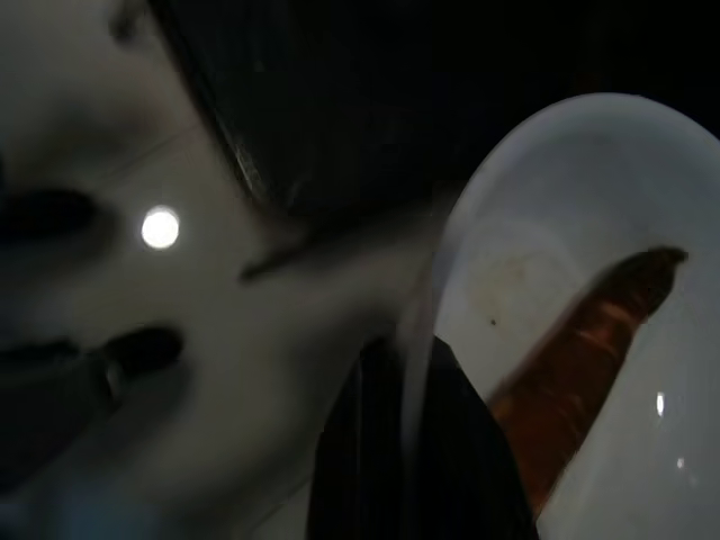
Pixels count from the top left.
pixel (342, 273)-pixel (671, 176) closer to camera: pixel (671, 176)
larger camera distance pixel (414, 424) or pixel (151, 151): pixel (151, 151)
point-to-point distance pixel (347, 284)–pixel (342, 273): 2.0 cm
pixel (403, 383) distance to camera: 7.8 cm
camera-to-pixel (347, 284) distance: 79.6 cm
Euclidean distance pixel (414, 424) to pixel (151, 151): 72.4 cm
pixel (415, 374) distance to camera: 8.0 cm
